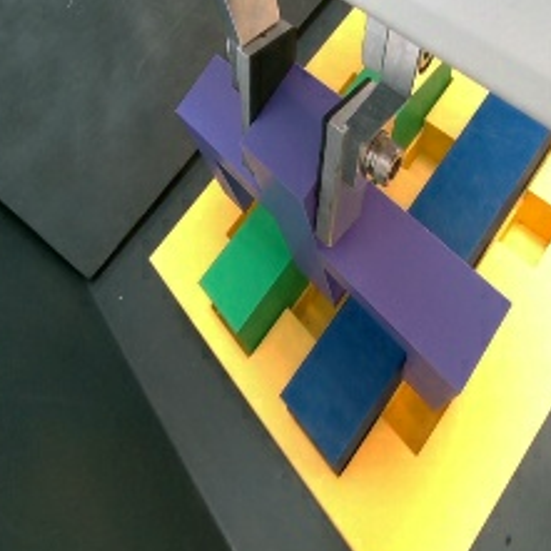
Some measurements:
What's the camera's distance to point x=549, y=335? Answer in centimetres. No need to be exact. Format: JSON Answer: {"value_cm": 20}
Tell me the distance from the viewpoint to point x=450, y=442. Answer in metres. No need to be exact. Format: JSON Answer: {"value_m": 0.20}
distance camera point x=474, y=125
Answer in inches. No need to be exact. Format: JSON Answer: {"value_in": 9}
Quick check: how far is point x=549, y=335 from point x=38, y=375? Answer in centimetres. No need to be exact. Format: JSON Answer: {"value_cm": 29}
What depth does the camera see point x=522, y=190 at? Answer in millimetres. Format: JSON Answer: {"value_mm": 232}
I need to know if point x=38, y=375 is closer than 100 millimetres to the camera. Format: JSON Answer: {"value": false}
